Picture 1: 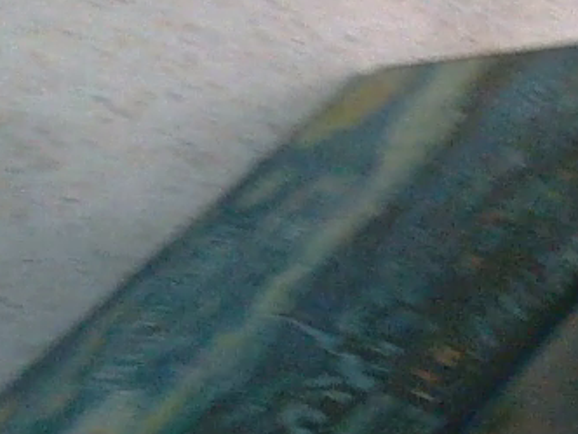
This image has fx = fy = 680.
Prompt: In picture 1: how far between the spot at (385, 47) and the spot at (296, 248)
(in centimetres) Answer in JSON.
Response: {"result_cm": 12.5}

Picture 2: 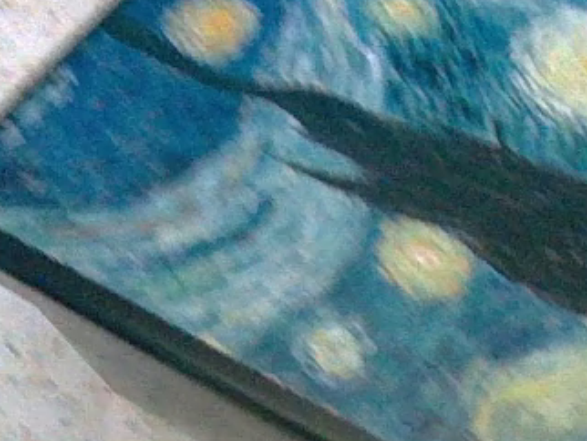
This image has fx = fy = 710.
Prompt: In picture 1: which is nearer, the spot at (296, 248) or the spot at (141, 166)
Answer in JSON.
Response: {"result": "spot at (296, 248)"}

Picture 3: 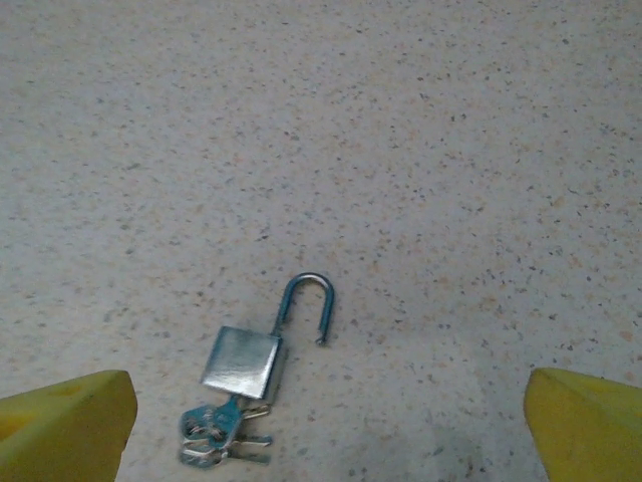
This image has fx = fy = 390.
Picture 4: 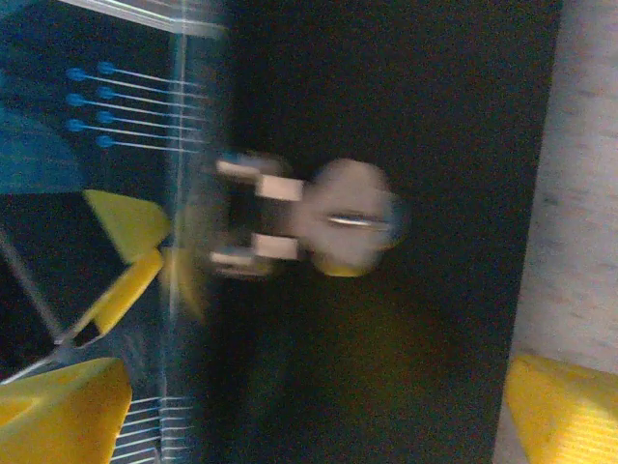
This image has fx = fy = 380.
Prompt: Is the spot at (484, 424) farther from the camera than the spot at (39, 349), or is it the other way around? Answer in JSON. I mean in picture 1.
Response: {"result": "spot at (39, 349)"}

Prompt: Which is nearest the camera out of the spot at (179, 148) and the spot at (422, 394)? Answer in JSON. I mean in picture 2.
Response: {"result": "spot at (422, 394)"}

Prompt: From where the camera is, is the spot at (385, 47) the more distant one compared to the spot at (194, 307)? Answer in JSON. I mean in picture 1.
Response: {"result": true}

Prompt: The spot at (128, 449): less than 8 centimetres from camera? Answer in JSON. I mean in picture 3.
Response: {"result": false}

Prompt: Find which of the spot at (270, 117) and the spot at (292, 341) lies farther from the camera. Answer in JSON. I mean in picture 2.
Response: {"result": "spot at (270, 117)"}

